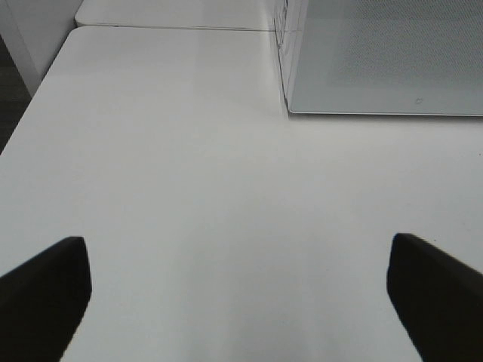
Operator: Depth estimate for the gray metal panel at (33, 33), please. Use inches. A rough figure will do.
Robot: 22 inches
